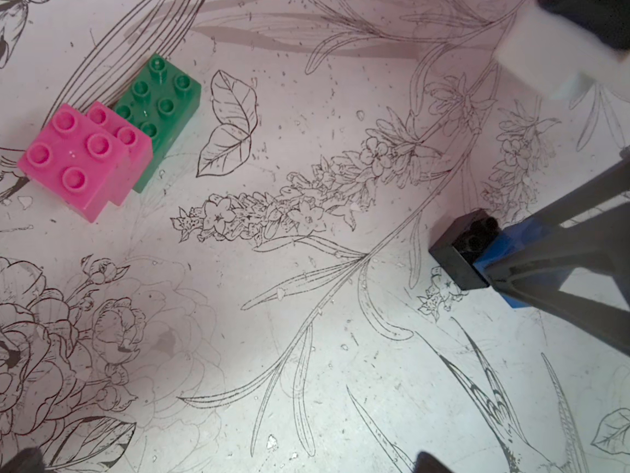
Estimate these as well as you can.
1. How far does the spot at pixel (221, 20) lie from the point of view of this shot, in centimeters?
23.5
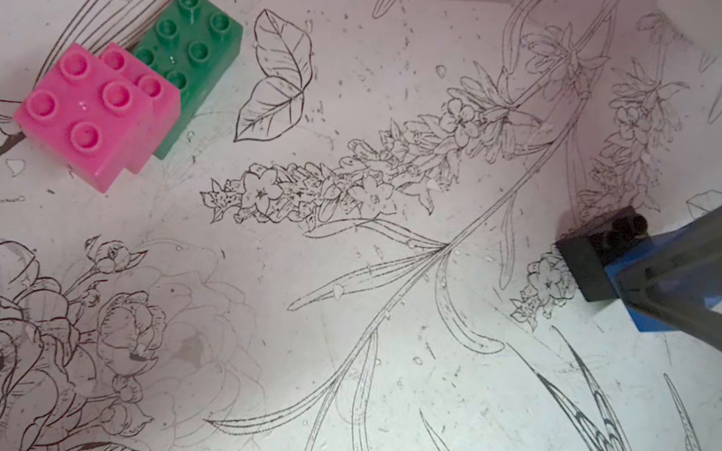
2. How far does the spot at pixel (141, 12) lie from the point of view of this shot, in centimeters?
21.9
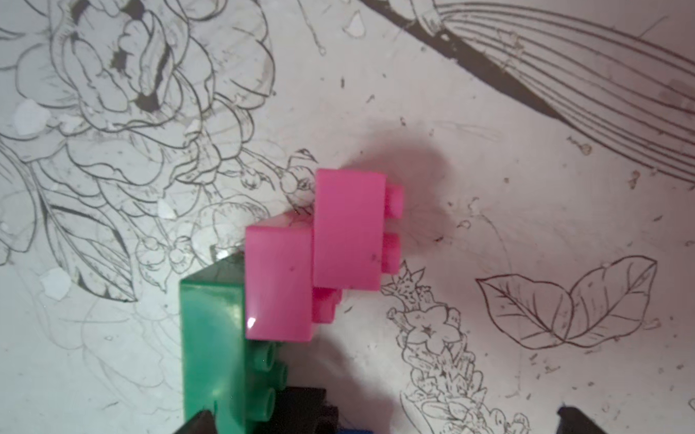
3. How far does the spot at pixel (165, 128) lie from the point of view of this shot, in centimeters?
13.4
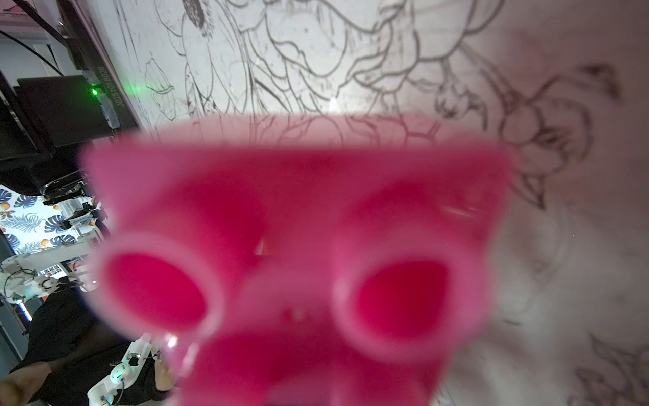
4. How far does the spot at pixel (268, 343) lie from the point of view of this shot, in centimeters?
7.6
